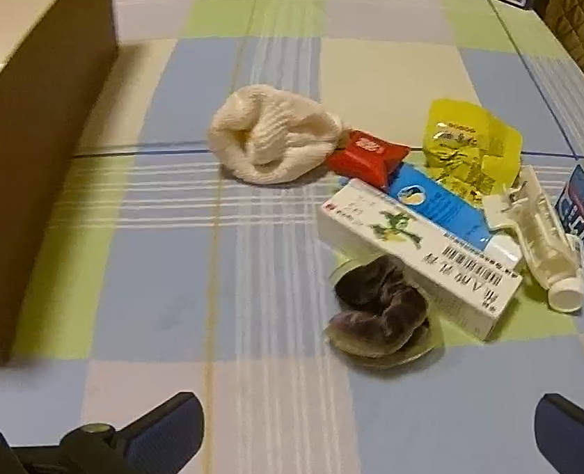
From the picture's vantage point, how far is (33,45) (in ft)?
0.937

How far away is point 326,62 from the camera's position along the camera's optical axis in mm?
473

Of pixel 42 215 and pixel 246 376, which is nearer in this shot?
pixel 246 376

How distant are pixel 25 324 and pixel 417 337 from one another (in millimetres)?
231

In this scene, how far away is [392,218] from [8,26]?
0.428m

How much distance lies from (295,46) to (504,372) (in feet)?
1.198

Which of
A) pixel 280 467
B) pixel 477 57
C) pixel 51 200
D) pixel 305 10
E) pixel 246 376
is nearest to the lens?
pixel 280 467

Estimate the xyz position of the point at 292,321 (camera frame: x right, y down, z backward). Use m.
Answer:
(0.000, 0.048, -0.292)

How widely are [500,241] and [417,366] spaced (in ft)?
0.307

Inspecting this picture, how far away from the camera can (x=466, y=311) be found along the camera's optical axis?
276 mm

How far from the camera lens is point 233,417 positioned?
0.828ft

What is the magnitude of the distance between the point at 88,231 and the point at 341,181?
17.9cm

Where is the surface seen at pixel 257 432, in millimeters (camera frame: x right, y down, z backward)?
(-19, 97, -247)

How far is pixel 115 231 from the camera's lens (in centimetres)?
33.4

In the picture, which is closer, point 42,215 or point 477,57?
point 42,215

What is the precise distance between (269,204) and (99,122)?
0.573ft

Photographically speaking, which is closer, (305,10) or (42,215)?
(42,215)

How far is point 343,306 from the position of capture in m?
0.281

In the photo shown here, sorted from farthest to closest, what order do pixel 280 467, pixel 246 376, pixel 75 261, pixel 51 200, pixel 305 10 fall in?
pixel 305 10
pixel 51 200
pixel 75 261
pixel 246 376
pixel 280 467

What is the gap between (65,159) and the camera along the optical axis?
36.5 cm

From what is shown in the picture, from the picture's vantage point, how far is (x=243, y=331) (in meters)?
0.287

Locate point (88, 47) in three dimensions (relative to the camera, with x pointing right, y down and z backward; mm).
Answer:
(-173, -157, -390)

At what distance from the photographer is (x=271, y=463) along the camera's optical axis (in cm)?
23.7
